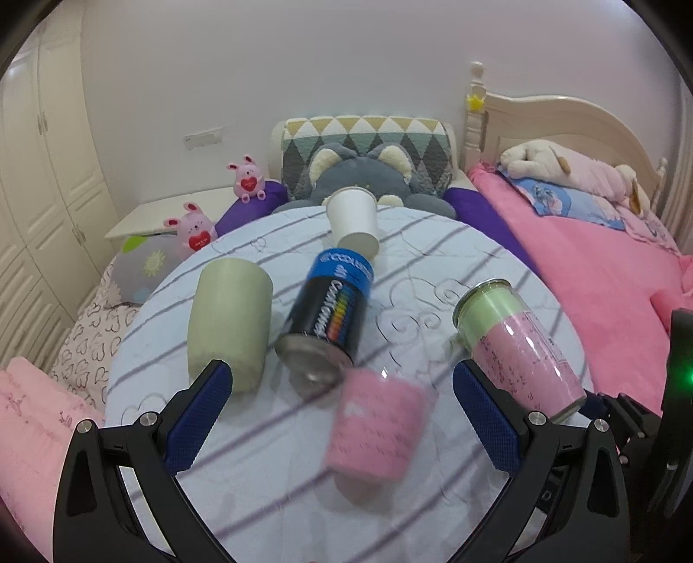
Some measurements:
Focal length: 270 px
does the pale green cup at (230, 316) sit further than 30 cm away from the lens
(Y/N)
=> N
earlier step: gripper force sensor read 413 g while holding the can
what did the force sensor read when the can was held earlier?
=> 413 g
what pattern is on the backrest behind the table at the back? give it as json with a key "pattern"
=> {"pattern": "triangles"}
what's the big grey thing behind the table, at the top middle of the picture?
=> a plush toy with big round ears
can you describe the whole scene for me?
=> a robot gripper is reaching over a white table with a few cans and cups on it, in what looks like a bedroom. there's a bed with pink bedding on the right and white cabinets on the left. some plush and pink toys sit around the back.
